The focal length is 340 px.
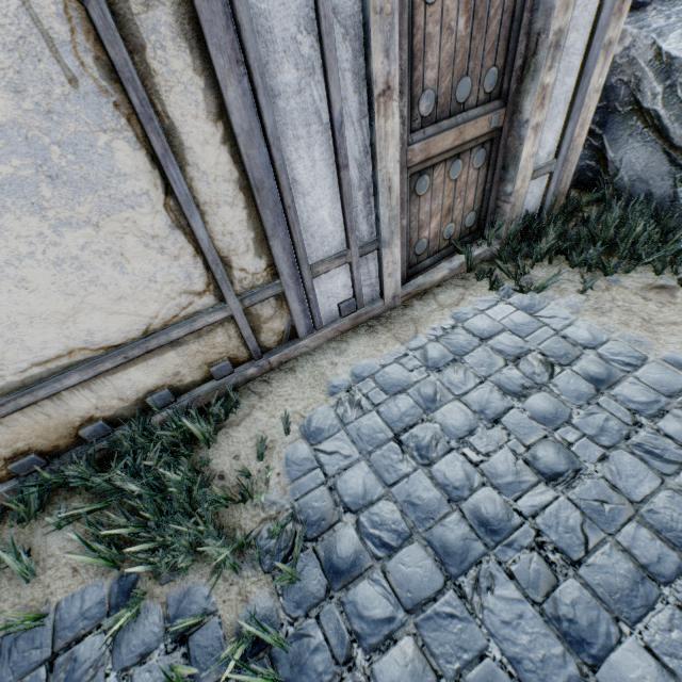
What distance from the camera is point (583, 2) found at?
2.26 m

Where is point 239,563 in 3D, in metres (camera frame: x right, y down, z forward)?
(-0.53, 1.16, 1.78)

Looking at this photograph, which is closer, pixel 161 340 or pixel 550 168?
pixel 161 340

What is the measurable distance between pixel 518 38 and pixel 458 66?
528 millimetres

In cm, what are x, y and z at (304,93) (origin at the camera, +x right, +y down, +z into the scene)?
(-19, -126, 173)

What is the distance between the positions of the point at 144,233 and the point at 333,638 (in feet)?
6.93

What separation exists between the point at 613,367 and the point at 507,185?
1684 millimetres

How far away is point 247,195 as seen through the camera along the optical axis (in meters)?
1.88

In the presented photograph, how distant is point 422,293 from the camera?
3086 mm

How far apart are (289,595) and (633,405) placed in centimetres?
225

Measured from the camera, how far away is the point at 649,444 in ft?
6.29

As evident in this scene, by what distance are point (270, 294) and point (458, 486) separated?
1638 mm

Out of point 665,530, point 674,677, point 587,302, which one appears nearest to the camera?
point 674,677

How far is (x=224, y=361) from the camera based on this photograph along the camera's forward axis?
241 centimetres

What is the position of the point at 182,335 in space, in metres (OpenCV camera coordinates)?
(-0.99, -0.04, 2.13)

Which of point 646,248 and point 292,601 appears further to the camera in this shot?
point 646,248

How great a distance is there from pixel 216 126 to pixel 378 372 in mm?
1774

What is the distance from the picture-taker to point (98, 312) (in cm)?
183

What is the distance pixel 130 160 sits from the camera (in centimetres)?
153

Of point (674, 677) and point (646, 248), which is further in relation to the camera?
point (646, 248)

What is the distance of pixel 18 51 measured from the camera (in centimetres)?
120

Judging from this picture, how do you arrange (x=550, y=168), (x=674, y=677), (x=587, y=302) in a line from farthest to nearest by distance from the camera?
(x=550, y=168) > (x=587, y=302) > (x=674, y=677)

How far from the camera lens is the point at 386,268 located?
2648mm
